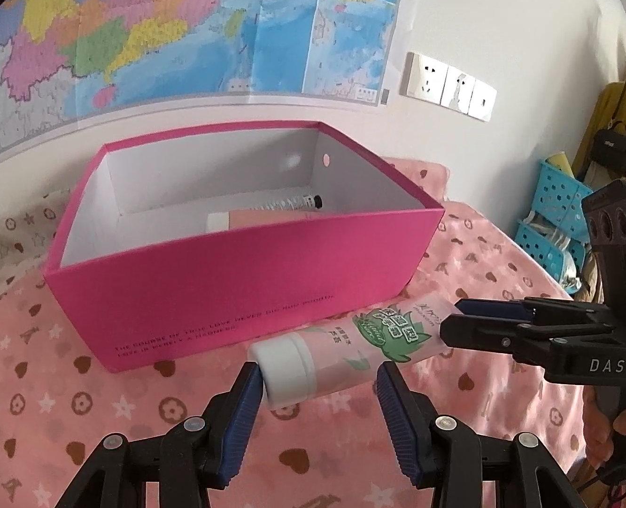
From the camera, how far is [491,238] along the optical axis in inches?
16.41

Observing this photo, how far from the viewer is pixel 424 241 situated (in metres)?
0.24

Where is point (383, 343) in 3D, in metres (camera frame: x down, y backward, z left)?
(0.042, -0.130, -0.034)

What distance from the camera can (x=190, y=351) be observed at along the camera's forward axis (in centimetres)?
19.6

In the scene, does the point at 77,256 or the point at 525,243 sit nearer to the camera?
the point at 77,256

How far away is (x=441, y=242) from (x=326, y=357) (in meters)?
0.32

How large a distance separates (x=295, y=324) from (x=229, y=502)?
0.15 meters

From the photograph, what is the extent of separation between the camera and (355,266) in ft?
0.71

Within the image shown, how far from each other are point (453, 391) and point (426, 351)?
0.10m

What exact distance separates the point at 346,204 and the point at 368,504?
31.6 centimetres

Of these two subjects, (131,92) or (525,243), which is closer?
(131,92)

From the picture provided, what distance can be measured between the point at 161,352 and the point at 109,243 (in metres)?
0.16

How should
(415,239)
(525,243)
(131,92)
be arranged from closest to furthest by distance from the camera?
1. (415,239)
2. (131,92)
3. (525,243)

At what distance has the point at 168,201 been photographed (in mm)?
351

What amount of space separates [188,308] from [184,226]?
180 mm

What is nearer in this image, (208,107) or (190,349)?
(190,349)

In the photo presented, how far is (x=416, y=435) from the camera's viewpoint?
0.07 meters

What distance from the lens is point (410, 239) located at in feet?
0.75

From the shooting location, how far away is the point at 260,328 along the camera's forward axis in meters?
0.22

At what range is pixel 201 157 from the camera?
33.7 centimetres

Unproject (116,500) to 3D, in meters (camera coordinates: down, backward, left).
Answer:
(0.053, -0.035, 0.046)

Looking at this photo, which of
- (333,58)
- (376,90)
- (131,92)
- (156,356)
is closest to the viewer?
(156,356)

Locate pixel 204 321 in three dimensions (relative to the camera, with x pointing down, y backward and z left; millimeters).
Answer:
(44, -184, 75)
